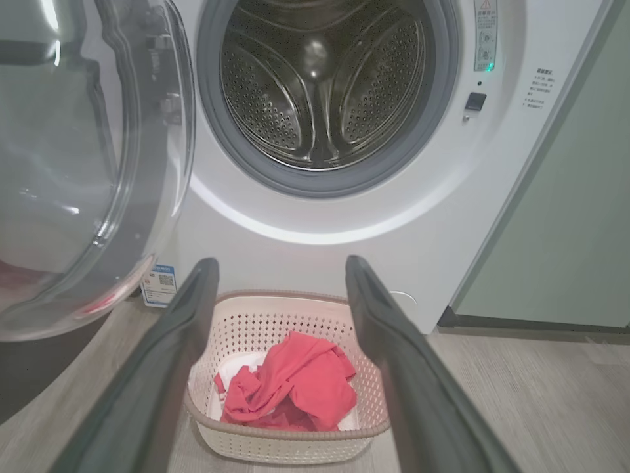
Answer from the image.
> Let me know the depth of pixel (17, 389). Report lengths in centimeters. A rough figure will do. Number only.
24
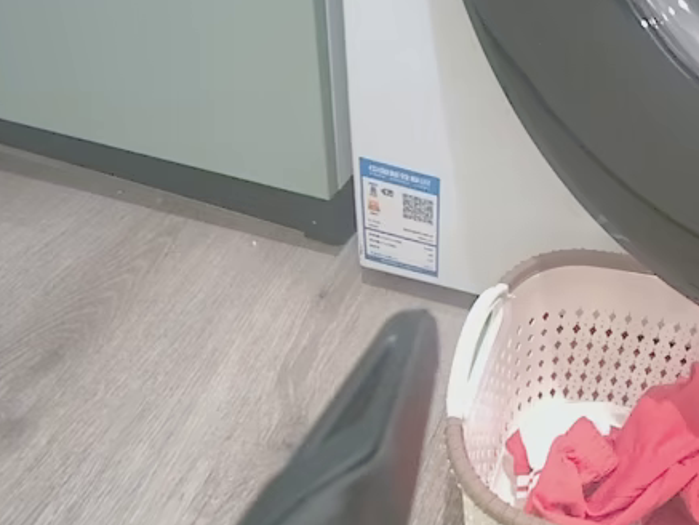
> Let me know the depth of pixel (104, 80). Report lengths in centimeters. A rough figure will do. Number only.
75
